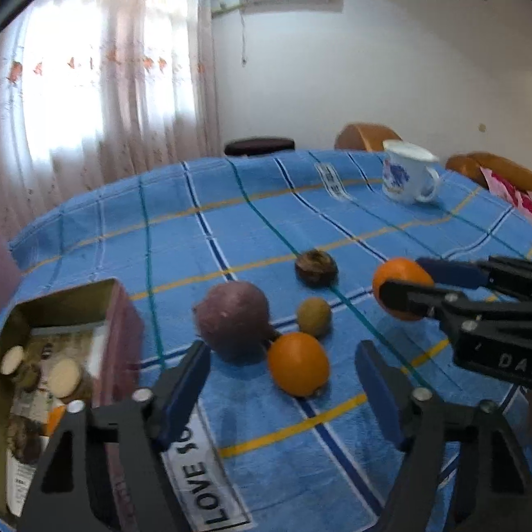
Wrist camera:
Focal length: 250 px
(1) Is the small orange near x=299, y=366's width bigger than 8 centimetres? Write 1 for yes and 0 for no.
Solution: 0
